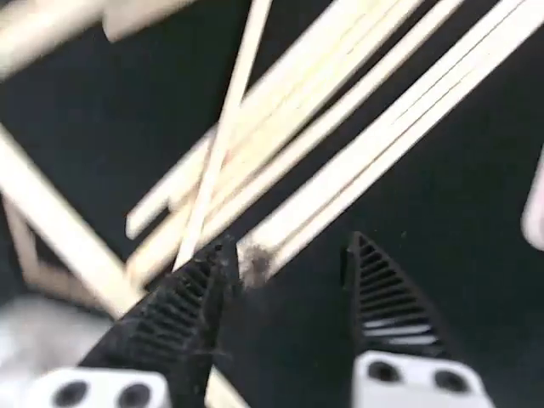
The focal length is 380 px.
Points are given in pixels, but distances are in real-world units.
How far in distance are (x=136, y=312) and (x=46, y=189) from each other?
0.261 ft

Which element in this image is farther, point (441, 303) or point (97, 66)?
point (441, 303)

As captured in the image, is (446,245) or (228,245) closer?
(228,245)

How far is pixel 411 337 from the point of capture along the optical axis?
0.280ft

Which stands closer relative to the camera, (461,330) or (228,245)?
(228,245)

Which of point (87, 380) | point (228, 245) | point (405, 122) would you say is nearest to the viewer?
point (87, 380)

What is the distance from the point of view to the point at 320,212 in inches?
6.35

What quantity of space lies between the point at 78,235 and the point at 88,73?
2.42 inches

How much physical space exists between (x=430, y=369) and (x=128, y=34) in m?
0.134

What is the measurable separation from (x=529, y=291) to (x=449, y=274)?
0.148ft

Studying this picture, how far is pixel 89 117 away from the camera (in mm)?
141

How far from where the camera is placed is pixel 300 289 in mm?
173

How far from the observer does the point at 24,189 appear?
14.3cm

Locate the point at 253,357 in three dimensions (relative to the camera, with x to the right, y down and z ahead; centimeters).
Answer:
(-0.6, 7.5, 18.2)

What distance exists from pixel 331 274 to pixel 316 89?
80 mm

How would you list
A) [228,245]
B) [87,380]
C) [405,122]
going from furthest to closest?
[405,122] → [228,245] → [87,380]

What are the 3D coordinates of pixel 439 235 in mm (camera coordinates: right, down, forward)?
(76, 17, 172)

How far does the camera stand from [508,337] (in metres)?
0.194

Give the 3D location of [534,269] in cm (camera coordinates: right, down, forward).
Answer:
(12.6, 3.4, 18.3)

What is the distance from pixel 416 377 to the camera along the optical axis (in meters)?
0.073

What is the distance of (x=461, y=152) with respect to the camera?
161 millimetres

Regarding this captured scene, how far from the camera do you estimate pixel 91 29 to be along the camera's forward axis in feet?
0.434

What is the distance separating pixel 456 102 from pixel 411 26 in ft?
0.115
